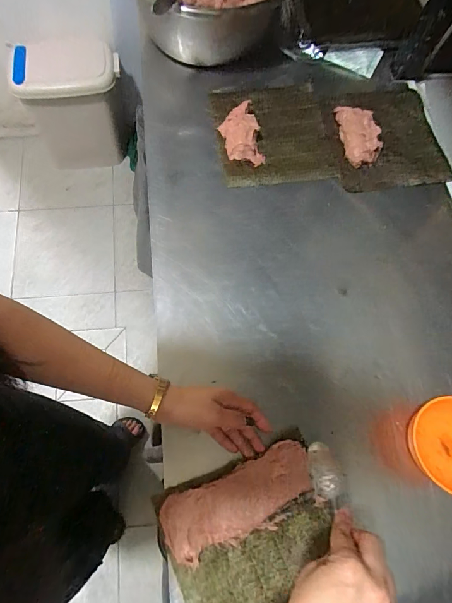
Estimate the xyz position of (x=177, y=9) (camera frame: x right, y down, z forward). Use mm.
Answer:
(-76, -433, 513)

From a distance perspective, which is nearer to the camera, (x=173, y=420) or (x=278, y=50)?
(x=173, y=420)

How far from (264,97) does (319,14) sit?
141 millimetres

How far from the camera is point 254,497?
16.44 inches

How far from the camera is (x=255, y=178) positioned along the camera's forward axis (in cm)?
58.2

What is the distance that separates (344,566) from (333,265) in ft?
1.21

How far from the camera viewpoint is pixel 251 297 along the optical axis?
510 mm

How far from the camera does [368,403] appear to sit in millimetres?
477

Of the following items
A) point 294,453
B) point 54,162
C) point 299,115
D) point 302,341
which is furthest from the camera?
point 54,162

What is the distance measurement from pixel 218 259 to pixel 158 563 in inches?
40.06

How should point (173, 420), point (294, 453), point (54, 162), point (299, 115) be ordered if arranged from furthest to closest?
point (54, 162) > point (299, 115) > point (294, 453) > point (173, 420)

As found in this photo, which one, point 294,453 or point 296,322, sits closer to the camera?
point 294,453

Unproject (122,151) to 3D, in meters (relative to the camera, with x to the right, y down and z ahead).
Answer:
(-0.457, -0.649, 1.464)

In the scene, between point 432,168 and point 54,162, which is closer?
point 432,168

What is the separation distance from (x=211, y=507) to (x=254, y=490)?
0.05 meters

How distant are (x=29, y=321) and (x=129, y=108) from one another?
47.31 inches

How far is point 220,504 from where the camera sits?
0.41m

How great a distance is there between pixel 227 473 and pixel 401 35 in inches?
30.10

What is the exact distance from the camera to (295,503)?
43.5cm

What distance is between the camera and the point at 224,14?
20.58 inches

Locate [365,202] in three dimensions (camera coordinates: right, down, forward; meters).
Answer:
(0.212, -0.158, 0.588)

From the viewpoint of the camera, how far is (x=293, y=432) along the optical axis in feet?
1.51

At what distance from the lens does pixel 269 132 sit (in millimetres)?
601
